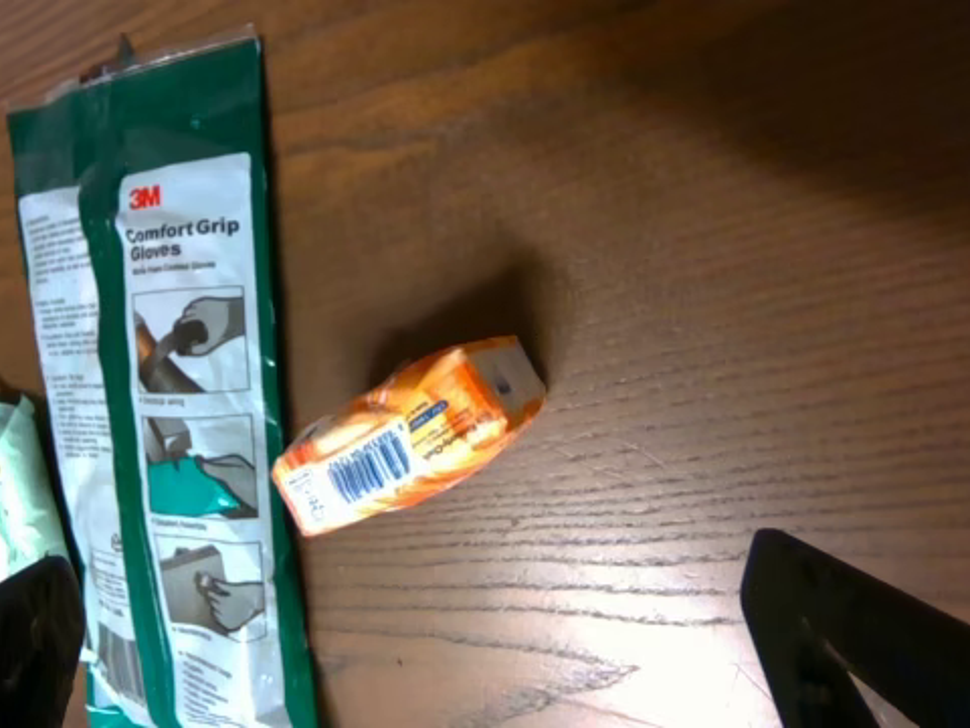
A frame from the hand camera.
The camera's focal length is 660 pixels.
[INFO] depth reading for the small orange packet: 171mm
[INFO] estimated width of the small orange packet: 33mm
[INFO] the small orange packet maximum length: 82mm
